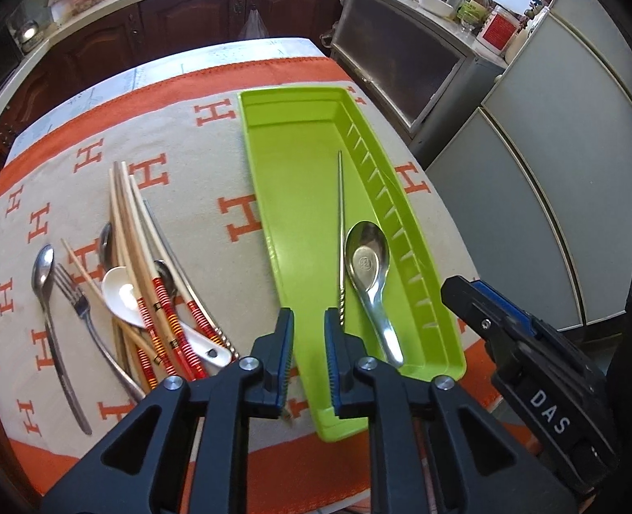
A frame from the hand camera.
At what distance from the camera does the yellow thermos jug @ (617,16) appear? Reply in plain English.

This photo doesn't show any yellow thermos jug.

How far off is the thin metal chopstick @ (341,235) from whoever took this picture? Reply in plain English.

The camera is 214 millimeters from the thin metal chopstick @ (341,235).

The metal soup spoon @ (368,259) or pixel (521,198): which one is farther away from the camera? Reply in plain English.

Pixel (521,198), by depth.

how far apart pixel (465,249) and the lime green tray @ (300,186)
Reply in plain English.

Roughly 189 millimeters.

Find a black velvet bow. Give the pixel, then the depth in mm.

I can't see the black velvet bow here.

